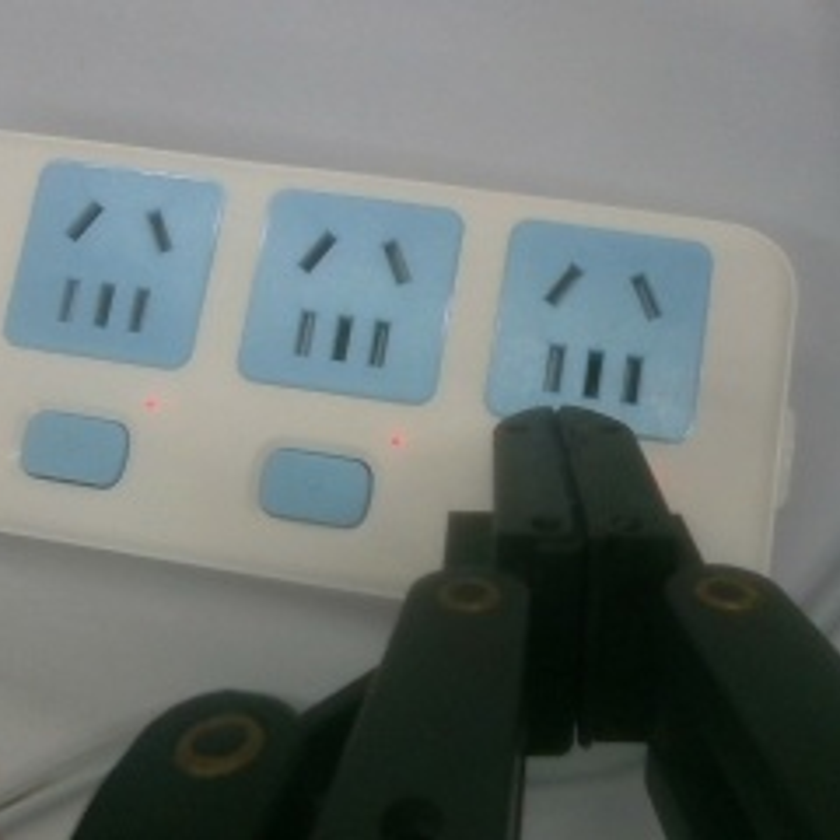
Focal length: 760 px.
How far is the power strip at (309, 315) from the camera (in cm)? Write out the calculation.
Real size ≈ 6.9 cm
Endpoints: (276, 576), (327, 174)
Size in pixels = sqrt((327 - 276)^2 + (576 - 174)^2) = 405 px
Distance from the camera = focal length * real size / size in pixels = 760 * 6.9 / 405 = 12.9 cm
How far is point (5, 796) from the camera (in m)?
0.15
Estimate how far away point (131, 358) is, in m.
0.13
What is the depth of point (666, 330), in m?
0.12
